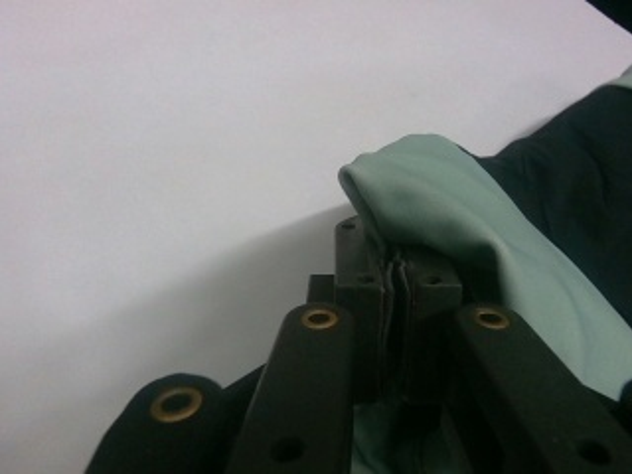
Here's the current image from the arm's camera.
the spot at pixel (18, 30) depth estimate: 0.23 m
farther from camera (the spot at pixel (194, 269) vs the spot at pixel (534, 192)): The spot at pixel (534, 192)
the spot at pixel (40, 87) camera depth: 0.21 m
